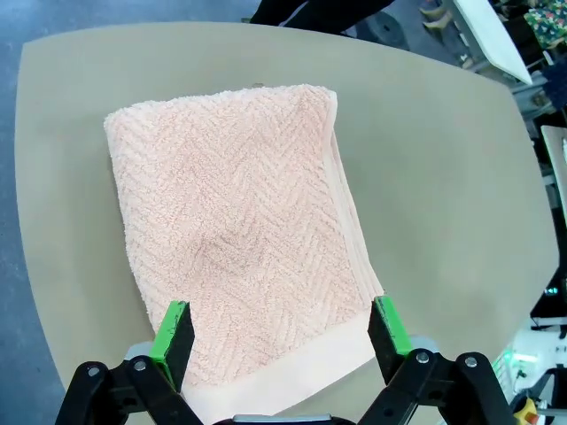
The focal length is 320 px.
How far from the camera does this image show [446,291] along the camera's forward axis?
1.376 feet

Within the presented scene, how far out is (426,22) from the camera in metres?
2.241

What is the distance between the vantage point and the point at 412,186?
1.383ft

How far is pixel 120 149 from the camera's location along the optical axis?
220 millimetres

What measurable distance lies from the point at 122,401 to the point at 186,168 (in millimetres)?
189

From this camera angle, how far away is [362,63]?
0.430 meters

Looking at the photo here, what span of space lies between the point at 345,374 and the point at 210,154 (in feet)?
0.814

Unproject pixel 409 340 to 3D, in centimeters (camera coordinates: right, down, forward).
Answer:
(4.9, 4.8, 11.2)

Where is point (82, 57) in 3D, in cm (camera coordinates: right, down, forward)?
(-19.9, -15.9, 24.8)

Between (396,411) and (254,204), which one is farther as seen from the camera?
(254,204)

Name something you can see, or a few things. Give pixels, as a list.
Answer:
- plain smooth band (292, 381)

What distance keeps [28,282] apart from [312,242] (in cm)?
108.4

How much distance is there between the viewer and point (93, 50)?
25.4 centimetres

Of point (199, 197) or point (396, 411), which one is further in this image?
point (199, 197)

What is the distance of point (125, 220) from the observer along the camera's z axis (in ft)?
0.734

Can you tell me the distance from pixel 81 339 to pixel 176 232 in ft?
0.398

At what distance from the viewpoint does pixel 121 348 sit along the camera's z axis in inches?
8.84

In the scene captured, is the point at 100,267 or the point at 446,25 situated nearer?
the point at 100,267
